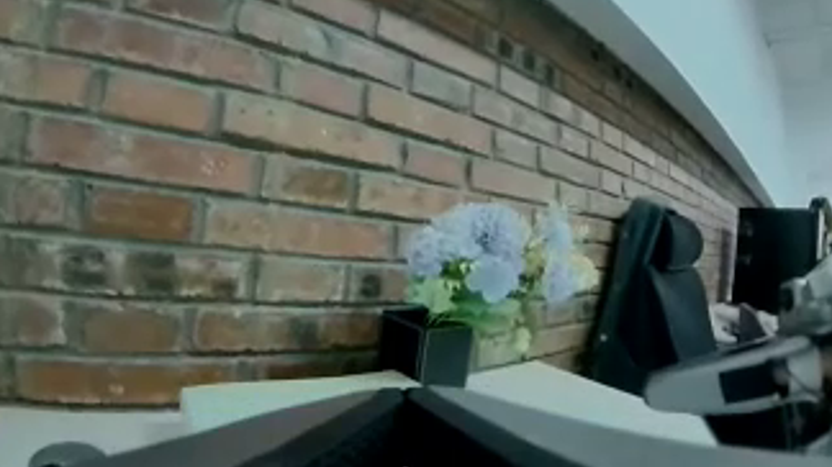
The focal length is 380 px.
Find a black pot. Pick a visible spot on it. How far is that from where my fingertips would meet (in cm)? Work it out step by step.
Where the fingertips would meet: at (419, 364), depth ≈ 11.0 cm
Black pot: at (432, 347), depth ≈ 42.1 cm
Ahead = object depth − fingertip depth = 42.1 − 11.0 = 31.1 cm
Right of the fingertips ≈ 3.7 cm
Down from the fingertips ≈ 13.0 cm
Total distance = √(ahead² + right² + down²) = √(31.1² + 3.7² + 13.0²) = 33.9 cm
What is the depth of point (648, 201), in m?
0.764
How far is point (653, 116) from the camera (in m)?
1.003
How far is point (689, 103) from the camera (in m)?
0.946
